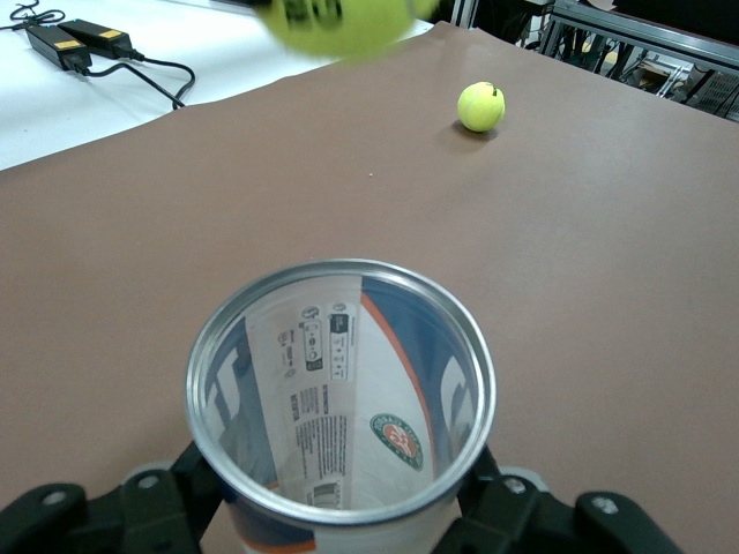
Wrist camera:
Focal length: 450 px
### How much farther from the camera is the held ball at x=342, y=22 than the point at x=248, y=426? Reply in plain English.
Relative to the camera, the held ball at x=342, y=22 is deeper than the point at x=248, y=426 by 54 millimeters.

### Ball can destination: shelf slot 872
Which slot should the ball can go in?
The ball can should go in shelf slot 872.

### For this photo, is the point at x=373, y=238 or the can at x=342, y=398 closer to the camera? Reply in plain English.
Measured from the camera, the closer of the point at x=373, y=238 and the can at x=342, y=398 is the can at x=342, y=398.

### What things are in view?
Clear can, tennis balls, black gripper, cables, brown tabletop

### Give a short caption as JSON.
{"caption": "A gripper holds an open clear can near tennis balls over a brown table"}

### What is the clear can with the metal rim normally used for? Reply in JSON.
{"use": "storing tennis balls"}

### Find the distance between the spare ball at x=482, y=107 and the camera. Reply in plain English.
The spare ball at x=482, y=107 sits 617 millimeters from the camera.

